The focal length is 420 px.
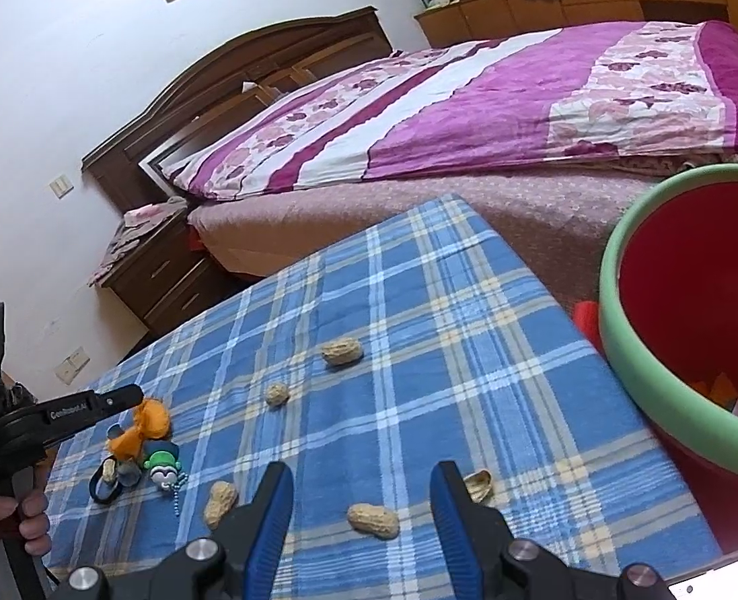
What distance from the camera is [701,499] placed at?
0.415ft

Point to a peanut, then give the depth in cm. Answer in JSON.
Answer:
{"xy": [373, 520], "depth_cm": 17.5}

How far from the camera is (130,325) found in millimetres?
1734

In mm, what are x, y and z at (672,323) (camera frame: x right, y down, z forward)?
(263, 8, 288)

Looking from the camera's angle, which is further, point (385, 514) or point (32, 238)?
point (32, 238)

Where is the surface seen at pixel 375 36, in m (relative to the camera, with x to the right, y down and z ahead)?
(0.056, -1.816, 2.401)

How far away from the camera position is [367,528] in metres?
0.175

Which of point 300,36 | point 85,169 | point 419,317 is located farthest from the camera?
point 300,36

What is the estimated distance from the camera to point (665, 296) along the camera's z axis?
26.9cm

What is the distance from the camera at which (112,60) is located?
57.79 inches

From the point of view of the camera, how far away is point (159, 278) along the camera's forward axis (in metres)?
1.513

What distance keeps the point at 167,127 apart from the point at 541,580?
2.116 metres

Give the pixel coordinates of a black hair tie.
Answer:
(106, 485)

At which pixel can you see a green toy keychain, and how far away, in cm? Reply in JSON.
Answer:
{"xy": [163, 464], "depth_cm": 26.3}

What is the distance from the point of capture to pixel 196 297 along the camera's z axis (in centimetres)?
161.2

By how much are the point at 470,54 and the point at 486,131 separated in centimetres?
139.9

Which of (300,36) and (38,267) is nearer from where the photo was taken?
(38,267)

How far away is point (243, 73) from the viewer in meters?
1.899

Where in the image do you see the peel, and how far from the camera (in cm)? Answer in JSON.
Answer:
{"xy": [146, 426], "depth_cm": 30.0}

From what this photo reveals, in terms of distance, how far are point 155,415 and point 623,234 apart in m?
0.384

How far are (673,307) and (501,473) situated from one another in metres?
0.234
